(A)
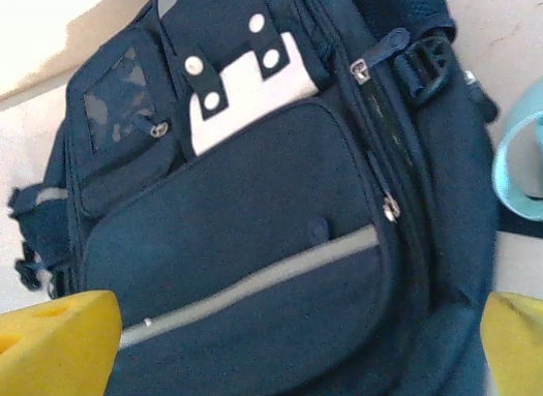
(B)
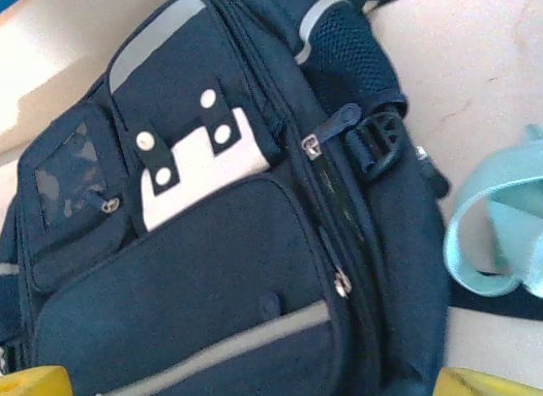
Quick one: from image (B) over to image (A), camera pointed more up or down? Down.
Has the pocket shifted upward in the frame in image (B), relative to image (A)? No.
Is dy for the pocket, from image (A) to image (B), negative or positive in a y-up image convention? Negative.
